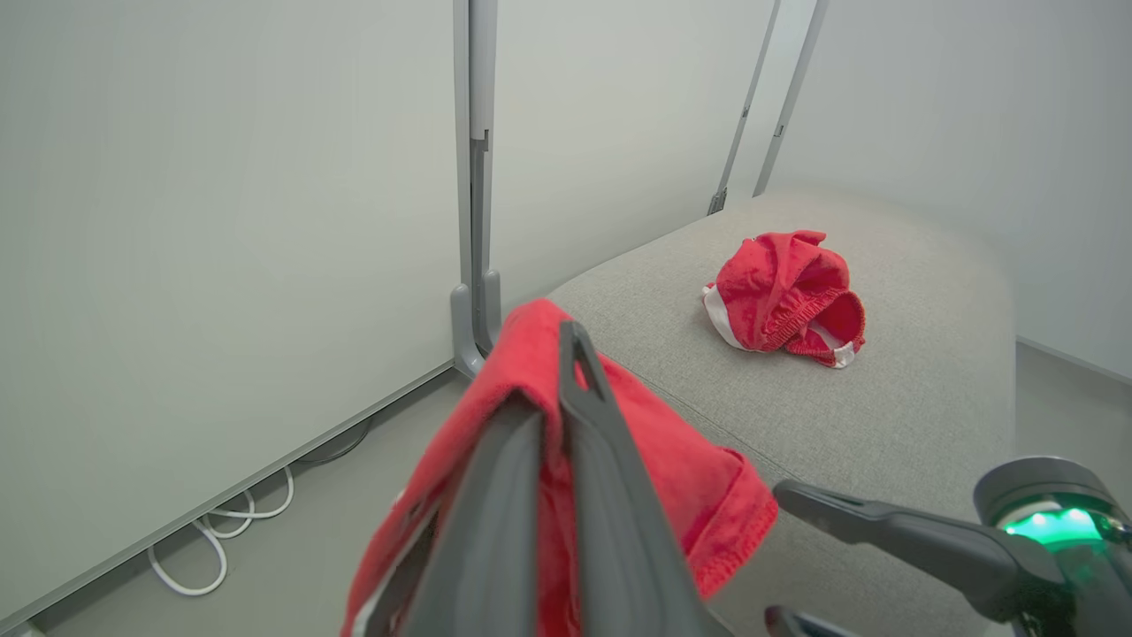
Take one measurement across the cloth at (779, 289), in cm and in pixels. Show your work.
Actual span ≈ 16.1 cm
Endpoints: (716, 277), (862, 307)
Span in pixels = √((862 − 716)² + (307 − 277)²) = 149 px
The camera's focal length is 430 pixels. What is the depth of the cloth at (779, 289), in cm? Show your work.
Depth = focal length × actual span ÷ span in pixels = 430 × 16.1 ÷ 149 = 46.5 cm
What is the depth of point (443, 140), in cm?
63.3
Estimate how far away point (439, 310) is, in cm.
77.1
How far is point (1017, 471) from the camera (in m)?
0.155
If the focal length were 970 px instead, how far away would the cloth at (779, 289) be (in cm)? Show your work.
Depth = focal length × actual span ÷ span in pixels = 970 × 16.1 ÷ 149 = 104.8 cm
